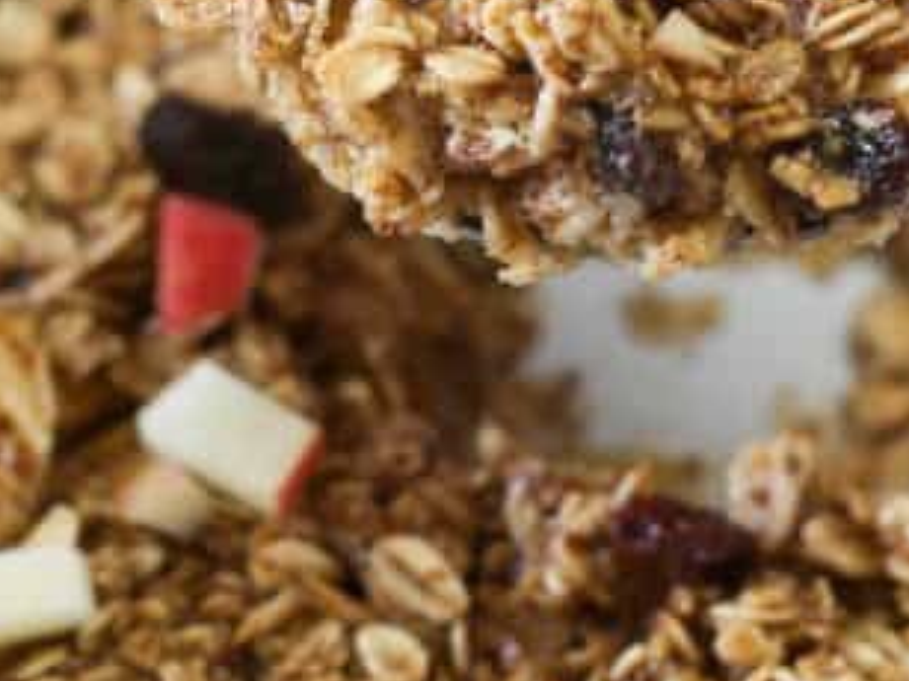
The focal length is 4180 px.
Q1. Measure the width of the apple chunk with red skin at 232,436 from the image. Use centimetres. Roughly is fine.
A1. 1 centimetre.

